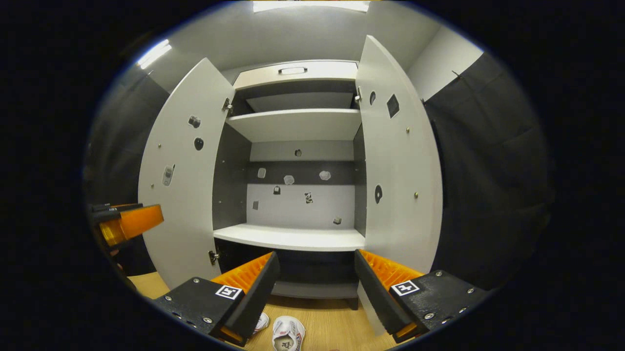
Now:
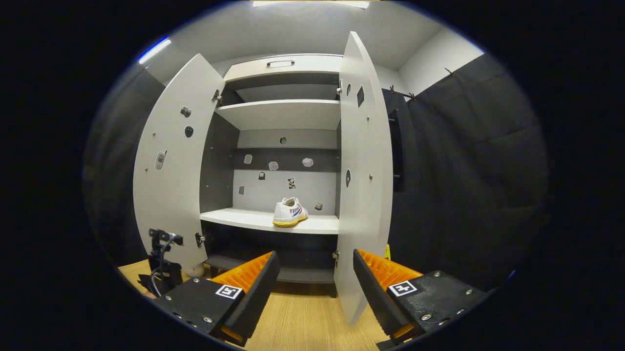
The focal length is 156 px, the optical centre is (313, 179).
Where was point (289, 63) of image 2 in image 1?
[301, 70]
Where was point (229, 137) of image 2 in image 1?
[241, 149]
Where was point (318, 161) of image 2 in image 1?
[336, 173]
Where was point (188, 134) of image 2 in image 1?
[198, 147]
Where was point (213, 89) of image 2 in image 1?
[223, 97]
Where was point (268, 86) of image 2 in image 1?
[281, 95]
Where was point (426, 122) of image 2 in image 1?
[437, 127]
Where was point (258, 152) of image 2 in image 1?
[272, 166]
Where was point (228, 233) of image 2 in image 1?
[242, 249]
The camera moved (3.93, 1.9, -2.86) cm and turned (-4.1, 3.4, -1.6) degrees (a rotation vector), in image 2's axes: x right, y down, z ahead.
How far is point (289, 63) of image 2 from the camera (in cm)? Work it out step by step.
Match in image 1: (301, 70)
Lens distortion: too large to triangulate
Depth ≈ 46.7 cm
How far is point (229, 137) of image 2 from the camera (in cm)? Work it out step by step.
Match in image 1: (241, 149)
Lens distortion: too large to triangulate
Depth ≈ 63.2 cm
